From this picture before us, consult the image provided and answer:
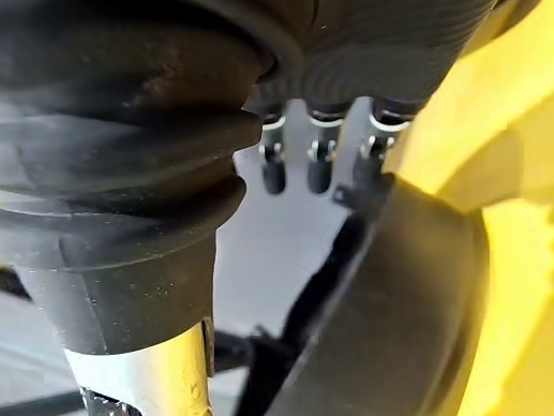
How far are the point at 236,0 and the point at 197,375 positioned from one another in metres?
0.08

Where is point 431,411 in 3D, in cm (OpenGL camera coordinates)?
(8.4, -11.0, -17.0)

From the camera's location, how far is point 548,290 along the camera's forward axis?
0.17 meters

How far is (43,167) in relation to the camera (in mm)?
44

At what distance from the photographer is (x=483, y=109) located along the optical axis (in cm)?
17.5

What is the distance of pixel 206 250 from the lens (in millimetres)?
72

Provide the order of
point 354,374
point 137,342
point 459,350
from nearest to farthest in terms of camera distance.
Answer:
point 137,342, point 354,374, point 459,350

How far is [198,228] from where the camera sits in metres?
0.06

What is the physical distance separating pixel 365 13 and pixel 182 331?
0.270ft

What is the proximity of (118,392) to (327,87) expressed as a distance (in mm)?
98

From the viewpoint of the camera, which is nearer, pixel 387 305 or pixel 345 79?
pixel 345 79

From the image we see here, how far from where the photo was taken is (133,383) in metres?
0.07

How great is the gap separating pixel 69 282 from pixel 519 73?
205mm

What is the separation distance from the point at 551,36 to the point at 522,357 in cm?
16.2

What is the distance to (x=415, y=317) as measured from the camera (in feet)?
0.47

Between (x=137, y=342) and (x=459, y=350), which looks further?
(x=459, y=350)

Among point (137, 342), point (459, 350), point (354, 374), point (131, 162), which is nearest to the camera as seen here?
point (131, 162)

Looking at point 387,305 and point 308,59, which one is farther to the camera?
point 387,305

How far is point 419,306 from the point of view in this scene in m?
0.14

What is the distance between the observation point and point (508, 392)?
0.18m

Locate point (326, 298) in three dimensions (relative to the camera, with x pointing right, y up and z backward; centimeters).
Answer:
(2.5, -4.6, -16.3)

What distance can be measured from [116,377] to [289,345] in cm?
11.3

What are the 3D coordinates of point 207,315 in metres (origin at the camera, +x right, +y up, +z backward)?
(-0.018, -0.027, -0.081)
